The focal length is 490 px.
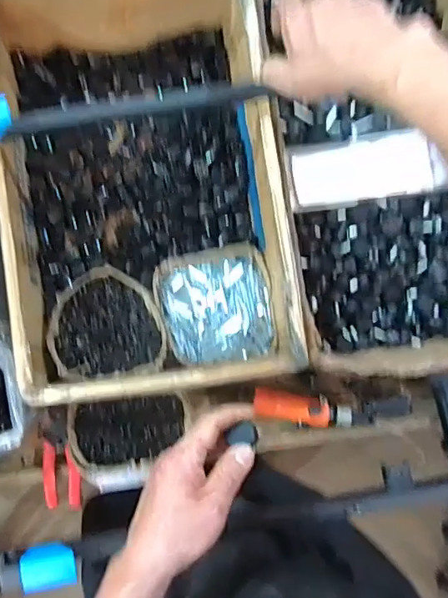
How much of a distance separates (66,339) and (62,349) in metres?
0.015

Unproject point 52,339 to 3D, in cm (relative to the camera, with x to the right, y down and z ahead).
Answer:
(-23.8, 5.5, 64.7)

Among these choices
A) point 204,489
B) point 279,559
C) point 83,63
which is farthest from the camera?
point 83,63

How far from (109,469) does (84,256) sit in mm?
311

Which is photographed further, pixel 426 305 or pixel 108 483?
pixel 426 305

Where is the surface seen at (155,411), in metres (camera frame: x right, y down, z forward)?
(-0.106, 0.168, 0.728)

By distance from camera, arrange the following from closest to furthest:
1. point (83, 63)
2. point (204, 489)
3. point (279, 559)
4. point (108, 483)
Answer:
point (204, 489) < point (279, 559) < point (108, 483) < point (83, 63)

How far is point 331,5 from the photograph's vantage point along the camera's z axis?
458mm

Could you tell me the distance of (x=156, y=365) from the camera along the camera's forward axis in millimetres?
663

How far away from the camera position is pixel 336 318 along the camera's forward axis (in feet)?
2.475

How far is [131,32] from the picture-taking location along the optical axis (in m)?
0.722

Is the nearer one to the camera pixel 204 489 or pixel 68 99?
pixel 204 489

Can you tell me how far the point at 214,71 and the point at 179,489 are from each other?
0.606 metres

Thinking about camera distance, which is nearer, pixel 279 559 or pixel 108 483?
pixel 279 559

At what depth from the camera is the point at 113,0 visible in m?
0.655

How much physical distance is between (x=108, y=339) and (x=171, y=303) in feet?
0.333

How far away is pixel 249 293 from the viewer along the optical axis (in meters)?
0.706

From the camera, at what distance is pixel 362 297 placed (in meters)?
0.769

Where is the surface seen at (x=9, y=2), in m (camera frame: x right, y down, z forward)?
(-0.275, -0.378, 0.593)

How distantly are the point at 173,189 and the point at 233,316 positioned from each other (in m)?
0.216

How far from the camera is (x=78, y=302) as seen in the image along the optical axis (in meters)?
0.670

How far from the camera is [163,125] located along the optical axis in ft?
2.477

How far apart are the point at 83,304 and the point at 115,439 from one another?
205 mm
